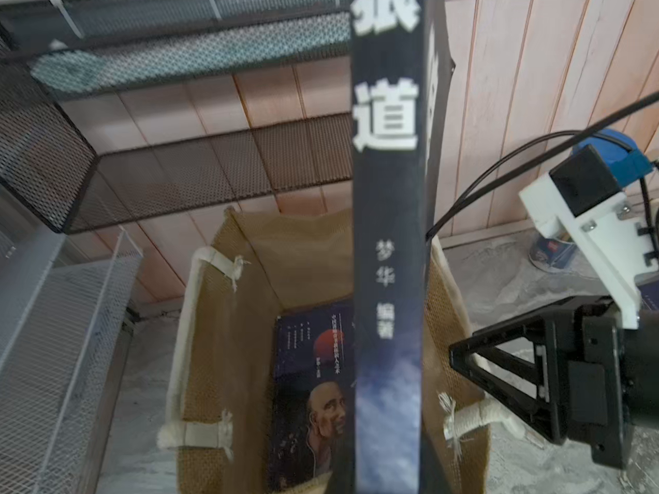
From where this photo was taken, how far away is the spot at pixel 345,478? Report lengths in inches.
Around 2.9 in.

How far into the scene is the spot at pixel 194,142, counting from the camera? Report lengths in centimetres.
Around 42.1 cm.

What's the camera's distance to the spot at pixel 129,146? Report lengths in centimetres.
Estimated at 44.6 cm.

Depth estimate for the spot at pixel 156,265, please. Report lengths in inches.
Estimated at 22.8 in.

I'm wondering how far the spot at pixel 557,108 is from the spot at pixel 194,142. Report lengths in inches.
Around 19.2 in, point to point.

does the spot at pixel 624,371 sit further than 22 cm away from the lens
no

